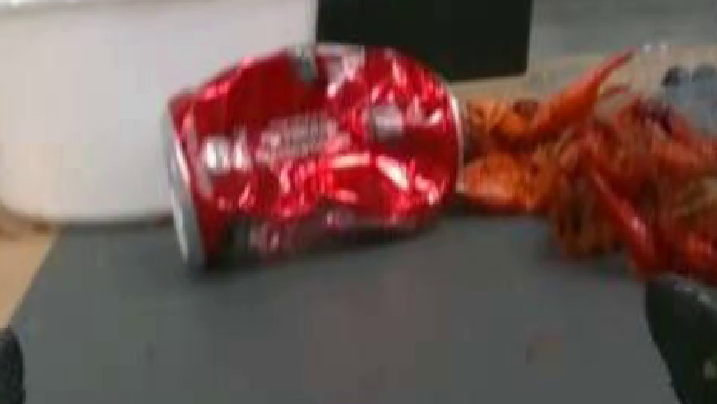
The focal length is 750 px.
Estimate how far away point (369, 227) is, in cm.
33.4
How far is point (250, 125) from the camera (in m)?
0.312
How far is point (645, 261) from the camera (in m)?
0.277
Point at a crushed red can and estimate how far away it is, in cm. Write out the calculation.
Pixel: (304, 148)
Endpoints: (170, 175), (459, 118)
Size in the image = √((459 − 170)² + (175 − 118)²) = 295 px
Physical size ≈ 13.3 cm
Distance = focal length × physical size / size in the image = 750 × 13.3 / 295 = 33.8 cm
